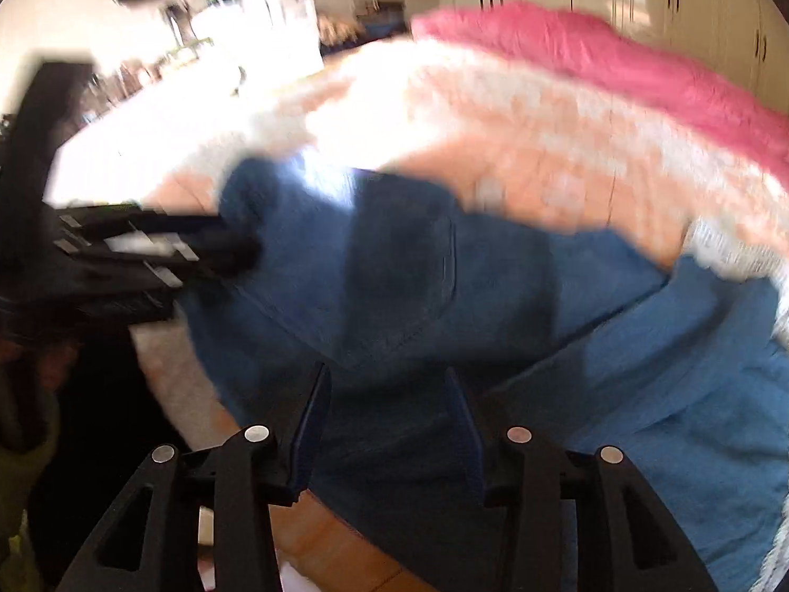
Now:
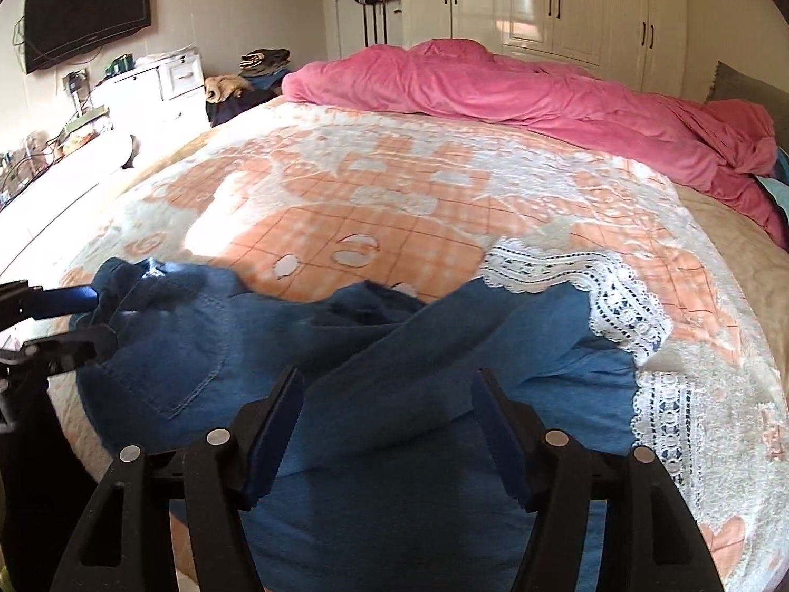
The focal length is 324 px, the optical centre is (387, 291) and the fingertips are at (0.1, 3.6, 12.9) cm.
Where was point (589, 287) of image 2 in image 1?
[778, 286]
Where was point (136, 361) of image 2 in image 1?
[295, 281]
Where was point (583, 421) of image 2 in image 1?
[769, 415]
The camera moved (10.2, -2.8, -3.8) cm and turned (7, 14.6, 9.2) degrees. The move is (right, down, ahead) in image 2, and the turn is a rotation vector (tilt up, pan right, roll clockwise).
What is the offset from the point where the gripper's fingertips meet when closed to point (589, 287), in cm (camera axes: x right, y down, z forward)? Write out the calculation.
In image 1: (778, 286)
Lens distortion: too large to triangulate
Depth ≈ 20.2 cm
Right of the camera ≈ 14.7 cm
Down from the camera ≈ -0.3 cm
Offset = (right, down, depth) - fingertips = (14.7, -0.3, 20.2) - (0.1, 3.6, 12.9) = (14.6, -3.9, 7.3) cm
Between the fingers? no
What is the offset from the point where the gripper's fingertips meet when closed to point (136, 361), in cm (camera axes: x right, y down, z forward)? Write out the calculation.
In image 1: (295, 281)
Lens distortion: too large to triangulate
Depth ≈ 19.0 cm
Right of the camera ≈ -19.4 cm
Down from the camera ≈ 5.4 cm
Offset = (right, down, depth) - fingertips = (-19.4, 5.4, 19.0) - (0.1, 3.6, 12.9) = (-19.5, 1.8, 6.1) cm
Between the fingers? no
